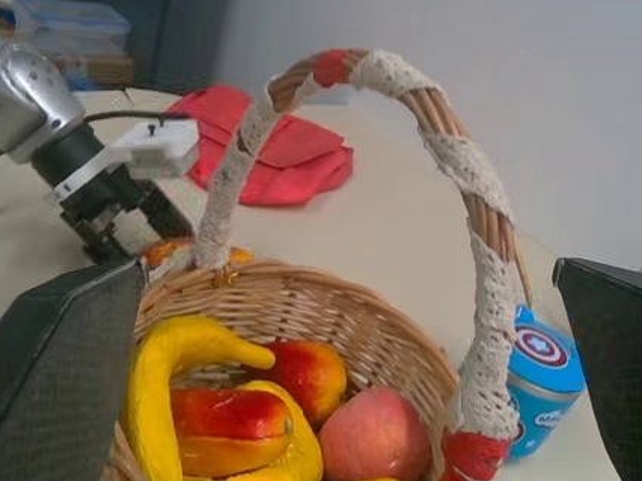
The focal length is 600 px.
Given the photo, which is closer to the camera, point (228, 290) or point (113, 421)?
point (113, 421)

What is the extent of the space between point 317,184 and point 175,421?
1.364ft

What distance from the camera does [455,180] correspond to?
0.199 metres

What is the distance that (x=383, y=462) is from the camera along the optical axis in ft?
1.032

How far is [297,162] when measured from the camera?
673mm

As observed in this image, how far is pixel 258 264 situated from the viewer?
1.134 ft

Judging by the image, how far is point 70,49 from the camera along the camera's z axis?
110.3 cm

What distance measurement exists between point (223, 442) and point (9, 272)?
0.833 ft

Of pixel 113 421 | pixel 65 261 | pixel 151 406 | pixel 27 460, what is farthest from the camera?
pixel 65 261

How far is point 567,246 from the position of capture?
71.3 cm

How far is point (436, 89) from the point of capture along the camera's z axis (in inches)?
8.16

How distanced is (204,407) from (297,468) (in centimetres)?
5.6

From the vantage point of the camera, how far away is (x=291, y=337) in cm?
37.6

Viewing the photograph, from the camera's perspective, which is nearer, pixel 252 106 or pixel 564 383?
pixel 252 106

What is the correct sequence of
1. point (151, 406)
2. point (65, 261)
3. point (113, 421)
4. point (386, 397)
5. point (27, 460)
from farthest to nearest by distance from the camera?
point (65, 261)
point (386, 397)
point (151, 406)
point (113, 421)
point (27, 460)

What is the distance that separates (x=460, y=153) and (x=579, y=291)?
110 mm

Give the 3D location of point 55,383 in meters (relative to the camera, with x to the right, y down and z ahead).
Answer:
(-0.030, 0.016, 0.066)

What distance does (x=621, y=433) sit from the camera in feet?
0.262

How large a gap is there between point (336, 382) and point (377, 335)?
0.037 m

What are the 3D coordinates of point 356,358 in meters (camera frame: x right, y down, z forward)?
(0.022, 0.073, 0.375)

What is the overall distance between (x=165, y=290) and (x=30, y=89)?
16.1cm

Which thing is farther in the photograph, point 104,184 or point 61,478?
point 104,184

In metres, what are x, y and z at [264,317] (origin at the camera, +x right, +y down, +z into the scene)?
(-0.035, 0.047, 0.367)
